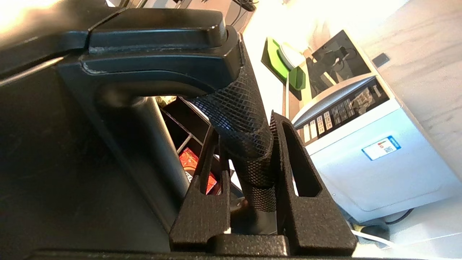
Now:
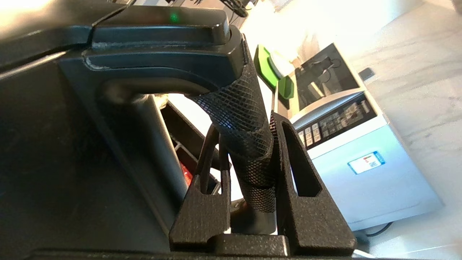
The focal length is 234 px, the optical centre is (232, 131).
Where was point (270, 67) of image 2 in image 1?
[280, 59]
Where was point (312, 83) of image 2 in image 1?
[324, 73]
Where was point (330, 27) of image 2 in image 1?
[341, 14]
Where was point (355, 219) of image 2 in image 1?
[373, 207]
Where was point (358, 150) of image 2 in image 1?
[372, 135]
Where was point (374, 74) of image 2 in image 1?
[389, 60]
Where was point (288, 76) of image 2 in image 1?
[298, 67]
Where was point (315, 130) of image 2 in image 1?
[327, 118]
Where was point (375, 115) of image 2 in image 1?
[387, 98]
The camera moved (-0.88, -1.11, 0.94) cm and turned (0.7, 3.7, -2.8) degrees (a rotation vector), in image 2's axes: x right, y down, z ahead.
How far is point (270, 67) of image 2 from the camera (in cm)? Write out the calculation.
Same point in image 1: (280, 59)
Lens distortion: small
With the camera's turn undone = (280, 59) rotated by (-0.7, -3.7, 2.8) degrees = (268, 65)
Parallax in x = 268 - 270 = -2 px, too small to triangulate
Estimated depth ≈ 98.1 cm
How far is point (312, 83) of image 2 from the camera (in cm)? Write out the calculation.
Same point in image 1: (324, 73)
Lens distortion: small
With the camera's turn undone = (324, 73) rotated by (-0.7, -3.7, 2.8) degrees = (309, 81)
Parallax in x = 309 - 312 = -3 px, too small to triangulate
Estimated depth ≈ 73.4 cm
